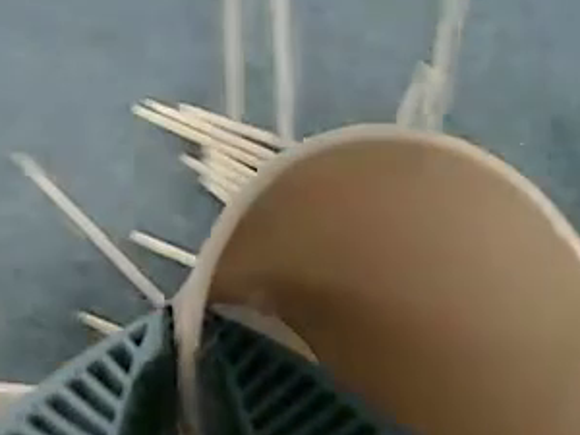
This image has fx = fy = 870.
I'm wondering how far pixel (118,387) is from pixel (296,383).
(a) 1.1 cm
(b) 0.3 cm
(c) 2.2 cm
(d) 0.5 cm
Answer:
(c) 2.2 cm
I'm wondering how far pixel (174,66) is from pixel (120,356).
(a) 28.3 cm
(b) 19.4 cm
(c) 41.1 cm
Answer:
(c) 41.1 cm
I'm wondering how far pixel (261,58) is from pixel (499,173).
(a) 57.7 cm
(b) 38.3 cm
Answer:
(b) 38.3 cm
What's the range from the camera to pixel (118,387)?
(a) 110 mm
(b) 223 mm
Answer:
(a) 110 mm
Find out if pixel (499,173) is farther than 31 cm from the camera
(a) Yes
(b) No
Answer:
(b) No
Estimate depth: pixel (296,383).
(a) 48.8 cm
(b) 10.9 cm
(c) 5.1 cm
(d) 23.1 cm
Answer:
(b) 10.9 cm
